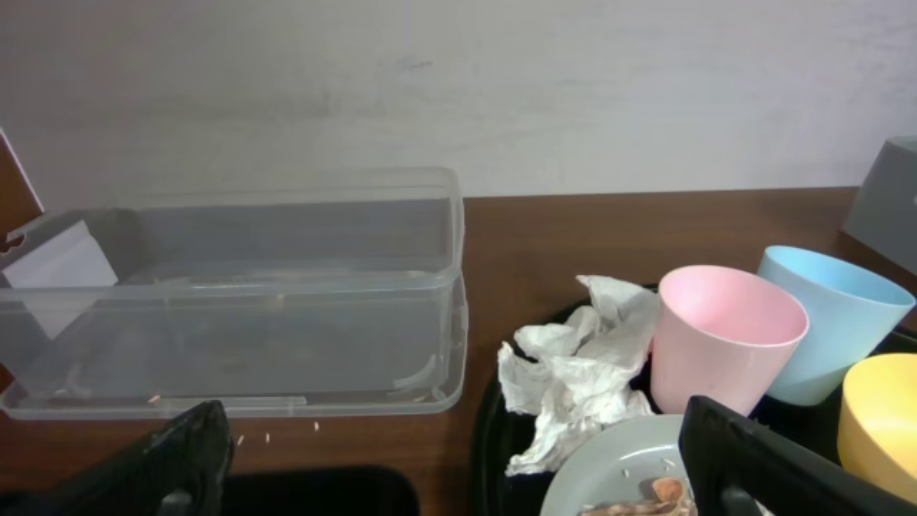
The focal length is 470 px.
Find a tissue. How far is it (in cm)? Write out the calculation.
Position in the image: (575, 369)
Endpoints: (497, 376), (635, 376)
Size in the image = 635 − 497 = 138 px
True size ≈ 8.6 cm
Distance = focal length × true size ÷ size in the image = 470 × 8.6 ÷ 138 = 29.3 cm
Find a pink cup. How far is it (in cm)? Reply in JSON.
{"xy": [724, 344], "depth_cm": 24.0}
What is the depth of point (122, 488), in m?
0.066
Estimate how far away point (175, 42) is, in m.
0.520
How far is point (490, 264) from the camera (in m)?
0.478
